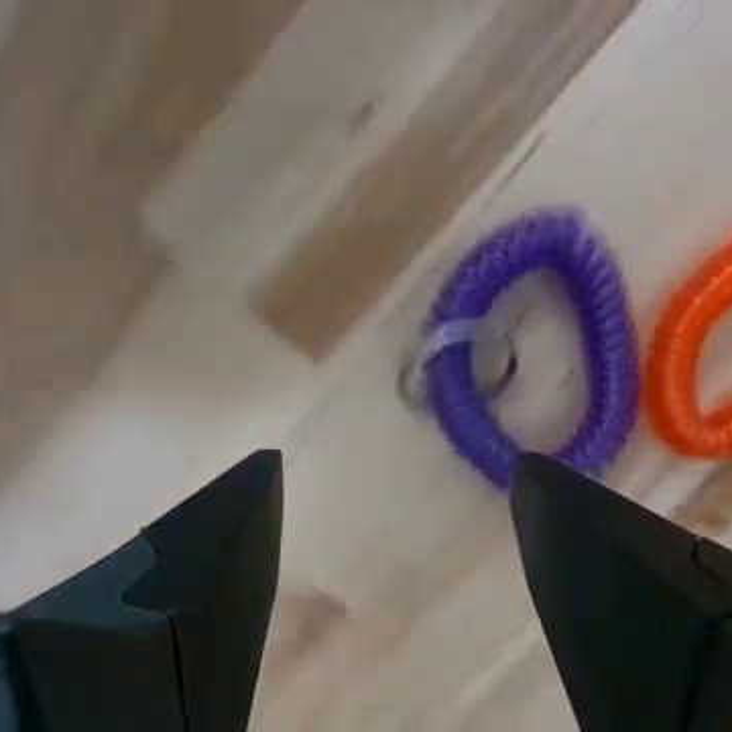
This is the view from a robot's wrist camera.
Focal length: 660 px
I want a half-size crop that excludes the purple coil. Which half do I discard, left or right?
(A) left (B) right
B

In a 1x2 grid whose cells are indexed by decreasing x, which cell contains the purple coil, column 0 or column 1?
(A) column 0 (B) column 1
A

